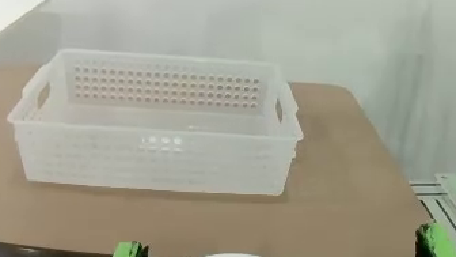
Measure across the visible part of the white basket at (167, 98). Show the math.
True span: about 28.8 cm
Opposite edges: (10, 113), (301, 132)
Apparent span = sqrt((301 - 10)^2 + (132 - 113)^2) = 292 px
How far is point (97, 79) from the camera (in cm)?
62.5
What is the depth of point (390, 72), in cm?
149.2
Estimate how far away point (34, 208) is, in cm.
42.8
